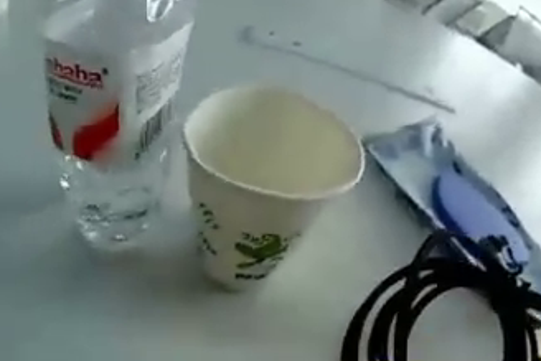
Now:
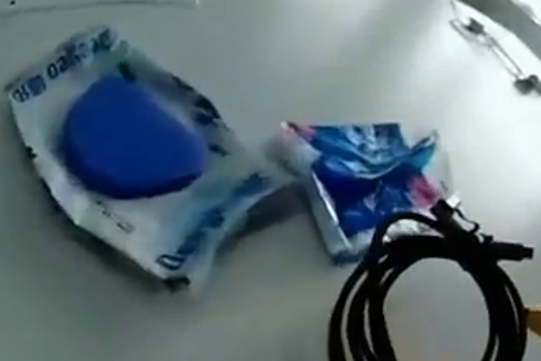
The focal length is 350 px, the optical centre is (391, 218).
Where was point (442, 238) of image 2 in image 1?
moved
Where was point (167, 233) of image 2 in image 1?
hidden
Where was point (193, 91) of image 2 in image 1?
[502, 199]
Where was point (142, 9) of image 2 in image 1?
[425, 106]
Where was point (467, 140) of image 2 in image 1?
out of view
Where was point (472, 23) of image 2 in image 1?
out of view
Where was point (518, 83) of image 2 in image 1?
out of view
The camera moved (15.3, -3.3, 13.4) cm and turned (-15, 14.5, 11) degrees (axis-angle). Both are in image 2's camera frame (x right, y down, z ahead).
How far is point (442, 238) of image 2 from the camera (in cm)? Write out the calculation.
Match in image 1: it moved, so can't triangulate
Depth by eye ≈ 18.5 cm
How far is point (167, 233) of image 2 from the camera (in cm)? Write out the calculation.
Match in image 1: hidden, so can't triangulate
Depth by eye ≈ 14.7 cm
